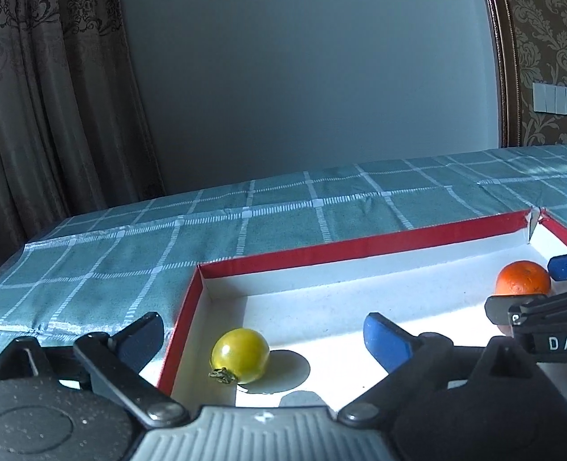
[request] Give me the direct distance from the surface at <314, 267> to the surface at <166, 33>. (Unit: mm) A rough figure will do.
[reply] 1120 mm
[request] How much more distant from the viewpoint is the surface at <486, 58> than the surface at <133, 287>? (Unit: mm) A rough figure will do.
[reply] 475 mm
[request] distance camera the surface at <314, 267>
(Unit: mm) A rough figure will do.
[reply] 263 mm
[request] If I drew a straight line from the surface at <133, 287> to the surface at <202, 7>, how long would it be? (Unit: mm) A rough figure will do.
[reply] 1039 mm
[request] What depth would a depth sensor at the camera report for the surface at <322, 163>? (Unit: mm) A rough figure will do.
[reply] 1106 mm
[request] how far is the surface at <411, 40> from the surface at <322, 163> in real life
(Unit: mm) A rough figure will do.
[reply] 515 mm
